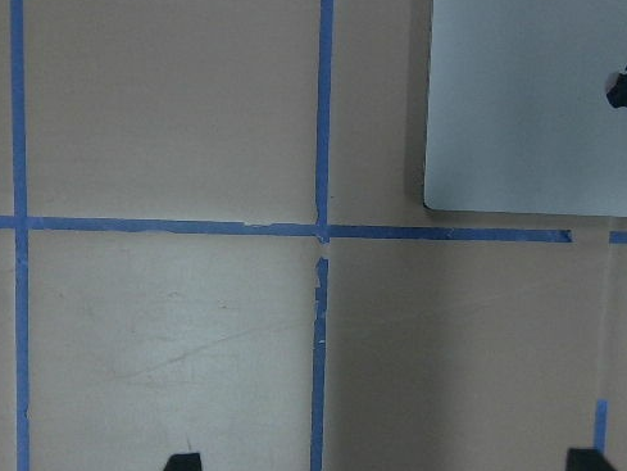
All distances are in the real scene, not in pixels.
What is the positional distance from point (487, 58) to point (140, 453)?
16.94 inches

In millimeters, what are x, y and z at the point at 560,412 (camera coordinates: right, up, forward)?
(210, -151, 494)

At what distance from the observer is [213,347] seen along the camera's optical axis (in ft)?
1.618

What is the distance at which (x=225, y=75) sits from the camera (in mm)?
477

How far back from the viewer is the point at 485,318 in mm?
489

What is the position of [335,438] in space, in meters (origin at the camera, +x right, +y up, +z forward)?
(0.018, -0.171, 0.498)

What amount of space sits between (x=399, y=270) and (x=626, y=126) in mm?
215

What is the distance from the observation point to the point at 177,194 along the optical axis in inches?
19.07

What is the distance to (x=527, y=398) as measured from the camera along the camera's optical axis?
1.619 feet

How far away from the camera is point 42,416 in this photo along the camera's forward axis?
49.8 cm

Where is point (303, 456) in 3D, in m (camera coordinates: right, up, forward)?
(-0.009, -0.187, 0.499)

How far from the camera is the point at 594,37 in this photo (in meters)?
0.463

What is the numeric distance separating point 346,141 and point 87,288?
0.242 meters

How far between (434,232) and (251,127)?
0.560 ft

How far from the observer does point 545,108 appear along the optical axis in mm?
468

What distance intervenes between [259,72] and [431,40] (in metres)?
0.138

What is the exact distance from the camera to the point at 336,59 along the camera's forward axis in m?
0.475

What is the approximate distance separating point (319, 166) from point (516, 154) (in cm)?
15.8
